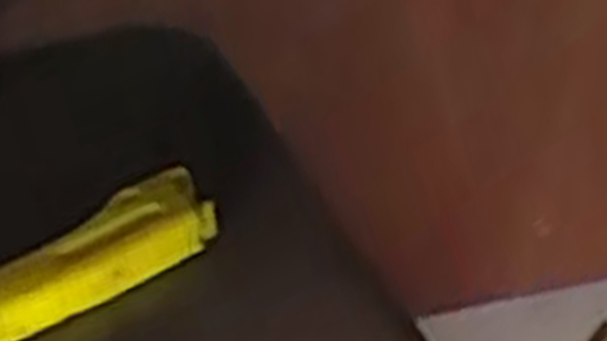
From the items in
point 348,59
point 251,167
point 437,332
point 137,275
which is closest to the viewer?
point 137,275

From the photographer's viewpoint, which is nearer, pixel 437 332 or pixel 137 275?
pixel 137 275

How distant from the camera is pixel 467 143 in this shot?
41.55 inches

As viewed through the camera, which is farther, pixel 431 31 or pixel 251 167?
pixel 431 31

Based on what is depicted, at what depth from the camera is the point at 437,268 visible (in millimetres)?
1116

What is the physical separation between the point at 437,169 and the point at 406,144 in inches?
1.38

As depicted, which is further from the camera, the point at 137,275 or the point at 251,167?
the point at 251,167

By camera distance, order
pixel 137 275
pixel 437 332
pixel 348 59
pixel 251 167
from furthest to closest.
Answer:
pixel 437 332
pixel 348 59
pixel 251 167
pixel 137 275

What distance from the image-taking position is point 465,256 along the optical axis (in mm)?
1126

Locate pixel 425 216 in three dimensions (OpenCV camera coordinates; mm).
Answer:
(98, 37, 1075)

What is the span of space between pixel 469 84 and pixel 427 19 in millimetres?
62

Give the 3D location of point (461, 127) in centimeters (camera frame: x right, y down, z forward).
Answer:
(12.3, -3.3, 104.4)

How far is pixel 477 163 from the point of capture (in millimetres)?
1072

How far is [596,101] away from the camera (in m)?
1.094

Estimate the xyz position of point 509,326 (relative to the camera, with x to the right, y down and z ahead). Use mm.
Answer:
(186, 142, 1210)

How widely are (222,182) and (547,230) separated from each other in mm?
435

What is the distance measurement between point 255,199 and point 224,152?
4.7 cm

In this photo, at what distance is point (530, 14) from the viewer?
1.027 meters

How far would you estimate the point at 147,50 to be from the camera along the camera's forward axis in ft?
2.334

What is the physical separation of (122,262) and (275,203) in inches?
14.65

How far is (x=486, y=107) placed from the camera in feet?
3.424

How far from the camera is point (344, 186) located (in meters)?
1.039

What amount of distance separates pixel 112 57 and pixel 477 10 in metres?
0.406
